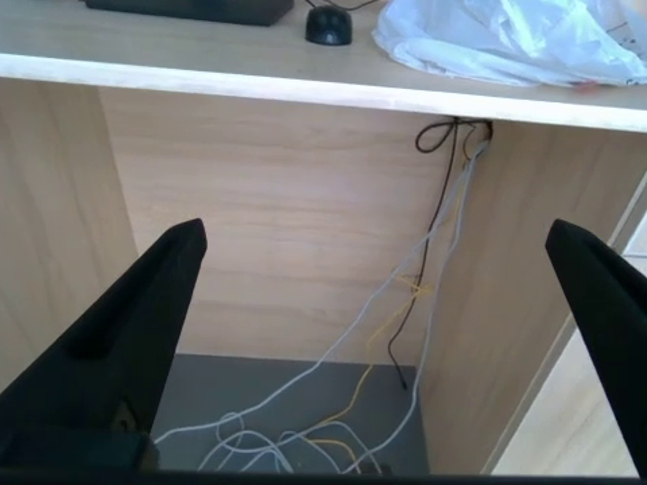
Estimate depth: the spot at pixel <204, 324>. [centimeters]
~120.0 cm
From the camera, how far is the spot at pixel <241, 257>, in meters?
~1.064 m
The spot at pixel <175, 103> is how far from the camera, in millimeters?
~860 mm
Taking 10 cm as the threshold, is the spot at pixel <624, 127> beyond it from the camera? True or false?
True
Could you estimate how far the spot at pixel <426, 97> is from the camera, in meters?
~0.354 m
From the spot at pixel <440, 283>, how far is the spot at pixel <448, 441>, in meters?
~0.349 m
